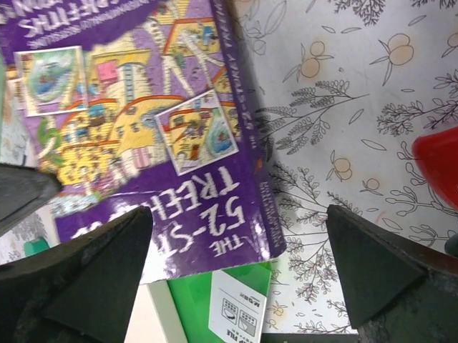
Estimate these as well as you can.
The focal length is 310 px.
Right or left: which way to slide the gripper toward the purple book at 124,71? Left.
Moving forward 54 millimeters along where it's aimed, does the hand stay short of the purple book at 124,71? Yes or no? Yes.
